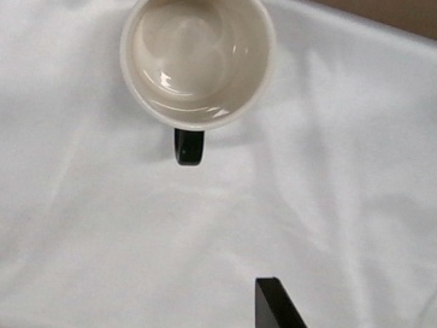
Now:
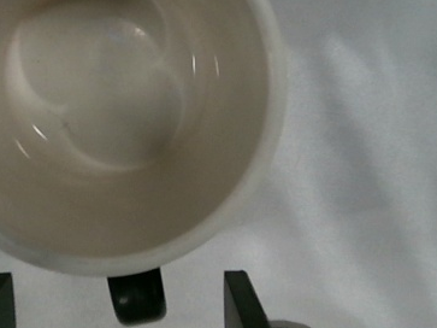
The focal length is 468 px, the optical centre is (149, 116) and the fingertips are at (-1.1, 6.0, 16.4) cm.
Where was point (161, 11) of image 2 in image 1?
[222, 18]
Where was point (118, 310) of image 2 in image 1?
[179, 154]
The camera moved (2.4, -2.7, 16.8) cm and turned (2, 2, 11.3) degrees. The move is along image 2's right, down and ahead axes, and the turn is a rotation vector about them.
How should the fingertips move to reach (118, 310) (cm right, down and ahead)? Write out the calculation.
Same point in image 1: (179, 154)
Lens distortion: small
Without the rotation = (179, 154) rotated by (-2, -2, -11.3) degrees = (171, 165)
Parallax in y = 165 - 310 = -145 px
Pixels from centre = 165 - 116 = 49 px
Depth = (focal length * move down - pixels from centre * move ahead) / parallax = (468 * (-2.7) - 49 * 16.8) / (-145) = (-1263.6 - 823.2) / (-145) = -2086.8 / (-145) = 14.4 cm
Right of the camera = (x - centre x) * depth / focal length = (118 - 149) * 14.4 / 468 = -1.0 cm
Down from the camera = (y - centre y) * depth / focal length = (310 - 116) * 14.4 / 468 = 6.0 cm
Offset = (right, down, depth) - fingertips = (-1.0, 6.0, 14.4) - (-1.1, 6.0, 16.4) = (0.1, 0.0, -2.0) cm
Would the fingertips close on that exact spot? yes
